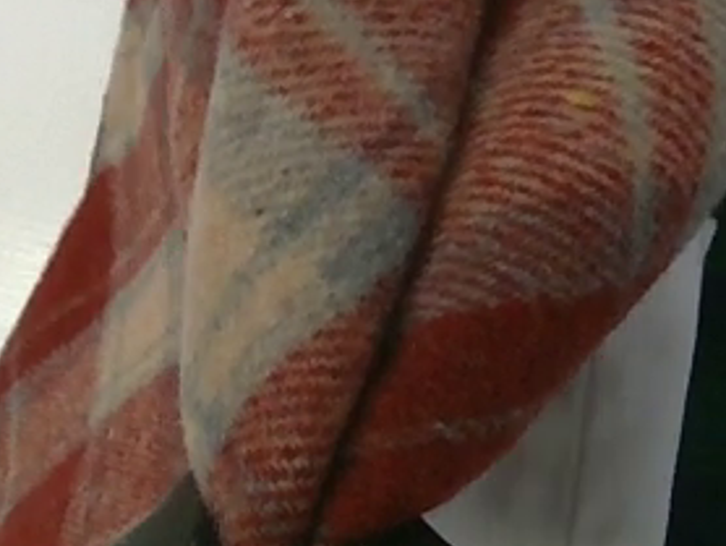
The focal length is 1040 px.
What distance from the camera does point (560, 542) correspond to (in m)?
0.27

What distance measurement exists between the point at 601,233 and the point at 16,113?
0.38 m

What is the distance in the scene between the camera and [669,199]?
10.8cm

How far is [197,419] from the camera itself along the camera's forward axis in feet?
0.36

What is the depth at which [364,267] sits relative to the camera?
0.10 m

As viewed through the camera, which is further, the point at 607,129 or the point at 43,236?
the point at 43,236

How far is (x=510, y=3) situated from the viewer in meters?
0.11

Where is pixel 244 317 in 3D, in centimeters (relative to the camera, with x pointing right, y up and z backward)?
(-1.2, -0.5, -10.6)

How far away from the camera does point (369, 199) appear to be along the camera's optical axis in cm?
10.4

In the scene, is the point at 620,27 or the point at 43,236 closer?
the point at 620,27

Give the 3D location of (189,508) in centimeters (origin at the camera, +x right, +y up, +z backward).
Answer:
(-1.8, -2.5, -10.7)

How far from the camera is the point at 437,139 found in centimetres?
10.5

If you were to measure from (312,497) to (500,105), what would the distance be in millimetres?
45

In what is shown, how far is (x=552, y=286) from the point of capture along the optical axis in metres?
0.11

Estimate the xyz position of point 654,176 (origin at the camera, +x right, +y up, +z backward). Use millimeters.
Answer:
(30, 10, -106)

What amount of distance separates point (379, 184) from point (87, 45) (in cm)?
36.3

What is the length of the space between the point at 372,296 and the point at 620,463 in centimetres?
18.4

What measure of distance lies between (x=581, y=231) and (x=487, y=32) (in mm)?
24

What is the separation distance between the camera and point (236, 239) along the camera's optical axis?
0.356ft

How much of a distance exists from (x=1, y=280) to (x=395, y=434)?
0.35 meters
